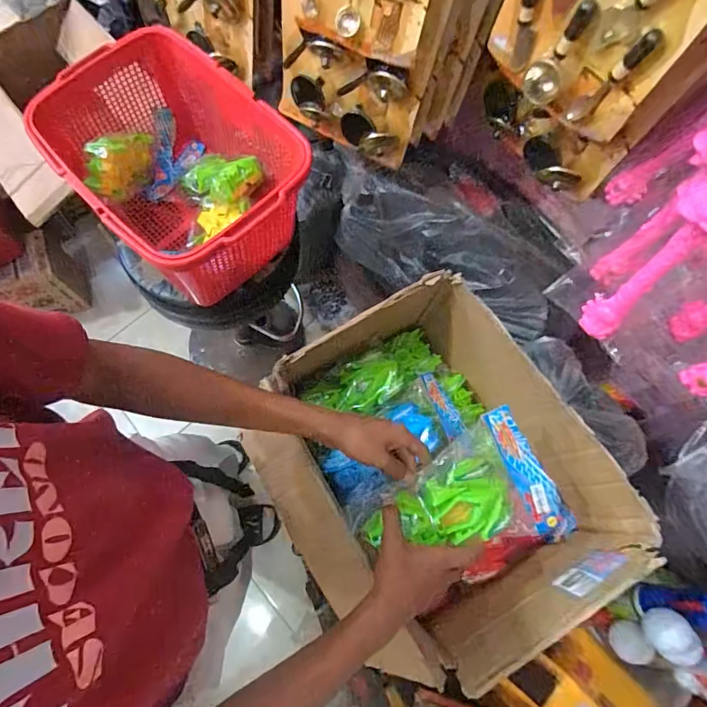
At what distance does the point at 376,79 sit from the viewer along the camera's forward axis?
2.472ft

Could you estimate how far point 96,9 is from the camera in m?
1.255

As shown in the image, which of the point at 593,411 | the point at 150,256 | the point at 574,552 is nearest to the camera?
the point at 150,256

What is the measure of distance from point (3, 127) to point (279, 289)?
0.763 meters

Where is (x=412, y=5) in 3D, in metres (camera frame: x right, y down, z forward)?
(0.072, -0.458, 0.620)

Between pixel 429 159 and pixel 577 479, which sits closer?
pixel 577 479

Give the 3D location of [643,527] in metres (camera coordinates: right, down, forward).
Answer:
(0.339, 0.208, 0.607)

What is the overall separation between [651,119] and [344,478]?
63.9 cm

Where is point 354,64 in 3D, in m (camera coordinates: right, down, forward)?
(-0.005, -0.473, 0.759)

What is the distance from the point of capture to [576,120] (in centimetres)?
63.9

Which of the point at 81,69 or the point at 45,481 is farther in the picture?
the point at 81,69

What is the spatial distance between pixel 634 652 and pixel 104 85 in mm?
1330

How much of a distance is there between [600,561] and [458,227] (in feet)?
2.101

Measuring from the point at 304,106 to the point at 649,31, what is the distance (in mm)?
532

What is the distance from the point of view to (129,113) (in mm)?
767

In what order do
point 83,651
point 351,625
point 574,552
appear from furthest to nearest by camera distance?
point 574,552, point 351,625, point 83,651

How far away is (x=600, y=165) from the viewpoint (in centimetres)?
78.7

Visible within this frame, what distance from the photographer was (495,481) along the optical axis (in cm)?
56.6

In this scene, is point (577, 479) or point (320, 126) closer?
point (577, 479)

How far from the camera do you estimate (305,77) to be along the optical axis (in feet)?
2.639

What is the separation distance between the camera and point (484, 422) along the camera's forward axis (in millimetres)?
592

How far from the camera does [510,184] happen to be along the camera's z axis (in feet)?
3.478

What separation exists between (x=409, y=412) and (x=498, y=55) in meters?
0.507
